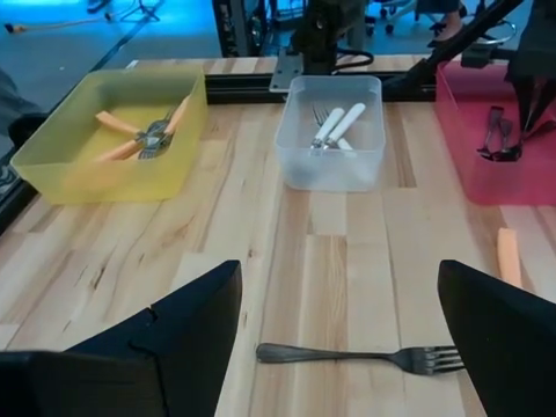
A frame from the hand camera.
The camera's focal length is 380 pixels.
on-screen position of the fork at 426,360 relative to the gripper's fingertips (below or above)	Below.
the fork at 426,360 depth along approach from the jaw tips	15.2 centimetres.
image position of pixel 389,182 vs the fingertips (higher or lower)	Higher.
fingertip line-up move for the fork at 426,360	Right: 8.9 centimetres, down: 16.6 centimetres.
